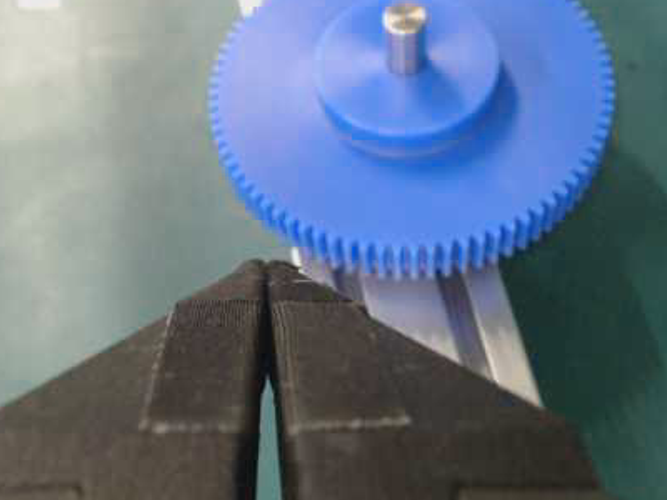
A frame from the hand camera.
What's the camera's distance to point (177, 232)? 36.6 centimeters.
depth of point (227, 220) 36.7 centimeters.
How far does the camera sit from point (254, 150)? 30.3 centimeters.
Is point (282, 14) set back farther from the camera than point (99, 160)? Nope.
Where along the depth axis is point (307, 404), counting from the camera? 10.4 centimeters.
